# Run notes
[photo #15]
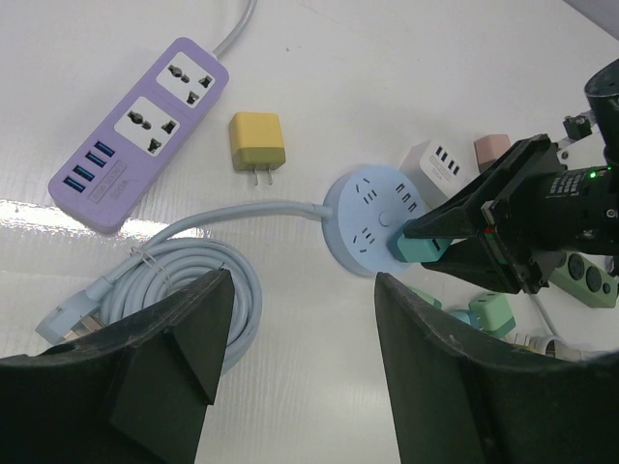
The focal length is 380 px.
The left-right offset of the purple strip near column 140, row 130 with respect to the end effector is 120mm to the left.
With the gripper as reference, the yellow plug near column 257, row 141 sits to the left.
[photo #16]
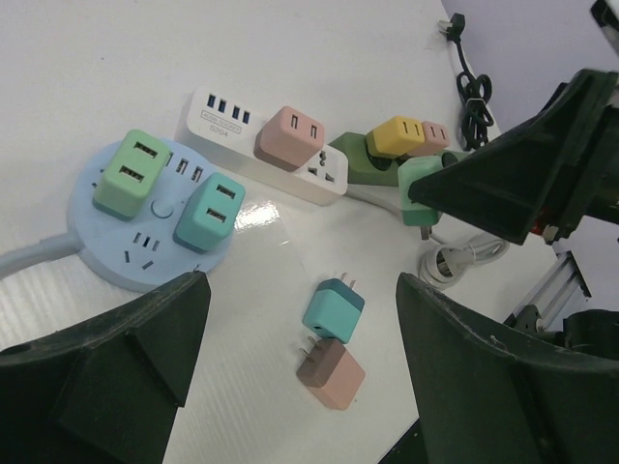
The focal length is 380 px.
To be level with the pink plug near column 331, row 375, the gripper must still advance 22mm.
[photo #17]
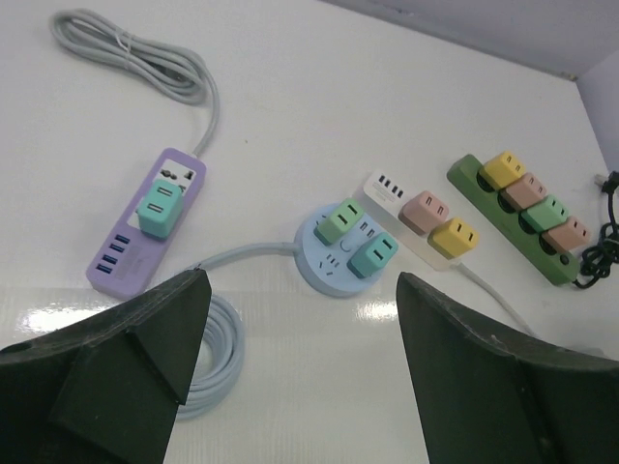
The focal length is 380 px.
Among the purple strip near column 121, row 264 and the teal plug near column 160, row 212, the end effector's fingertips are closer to the teal plug.
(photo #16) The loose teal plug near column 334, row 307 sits 182mm from the gripper's fingertips.
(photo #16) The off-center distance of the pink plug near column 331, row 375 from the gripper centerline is 18mm to the right.
